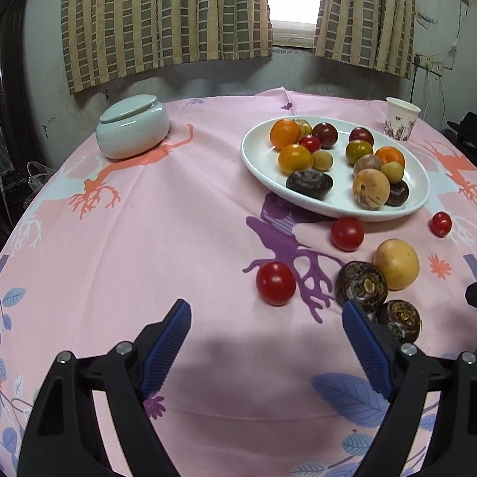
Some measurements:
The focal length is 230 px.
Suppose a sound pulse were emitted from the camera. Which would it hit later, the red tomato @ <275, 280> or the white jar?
the white jar
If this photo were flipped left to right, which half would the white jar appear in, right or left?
right
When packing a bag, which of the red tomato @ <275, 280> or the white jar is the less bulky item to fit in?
the red tomato
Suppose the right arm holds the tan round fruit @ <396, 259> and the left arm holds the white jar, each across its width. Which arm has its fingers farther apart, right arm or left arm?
left arm
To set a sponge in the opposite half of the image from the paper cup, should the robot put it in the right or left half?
left
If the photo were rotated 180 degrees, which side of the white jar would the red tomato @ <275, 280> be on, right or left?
left
